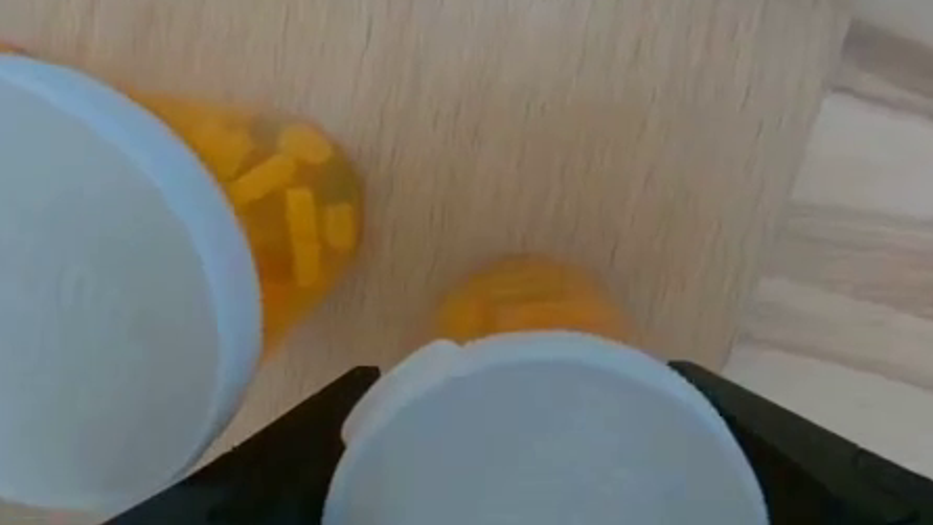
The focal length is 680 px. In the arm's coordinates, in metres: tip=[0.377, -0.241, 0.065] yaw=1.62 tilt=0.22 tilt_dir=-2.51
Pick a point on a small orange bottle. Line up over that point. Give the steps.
Small orange bottle: pixel (547, 505)
Where the gripper would land: (523, 393)
Gap right in the image ≈ 0.003 m
Gap up in the image ≈ 0.007 m (as if seen from straight overhead; perspective puts the point's pixel below the landing spot)
Image right, in the arm's axes = (cos(yaw), sin(yaw)) = (cos(1.62), sin(1.62)) = (-0.049, 0.999)
Image up, in the arm's axes = (-sin(yaw), cos(yaw)) = (-0.999, -0.049)
Move = gap right · image right + gap up · image up = 0.003 · (-0.049, 0.999) + 0.007 · (-0.999, -0.049) = (-0.007, 0.003) m
Target = tip + move = (0.377, -0.241) + (-0.007, 0.003) = (0.370, -0.238) m
Length of the move = √((-0.007)² + 0.003²) = 0.008 m
Lined up already (within 0.02 m)? 0.008 < 0.02, so yes
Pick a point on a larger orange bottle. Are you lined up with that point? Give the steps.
Larger orange bottle: pixel (13, 275)
Where the gripper would land: (523, 393)
Gap right in the image ≈ -0.041 m
Gap up in the image ≈ 0.028 m
Image right, in the arm's axes = (cos(yaw), sin(yaw)) = (cos(1.62), sin(1.62)) = (-0.049, 0.999)
Image up, in the arm's axes = (-sin(yaw), cos(yaw)) = (-0.999, -0.049)
Move = gap right · image right + gap up · image up = -0.041 · (-0.049, 0.999) + 0.028 · (-0.999, -0.049) = (-0.026, -0.042) m
Target = tip + move = (0.377, -0.241) + (-0.026, -0.042) = (0.351, -0.283) m
Length of the move = √((-0.026)² + (-0.042)²) = 0.049 m
Lined up (within 0.02 m)? 0.049 ≥ 0.02, so no
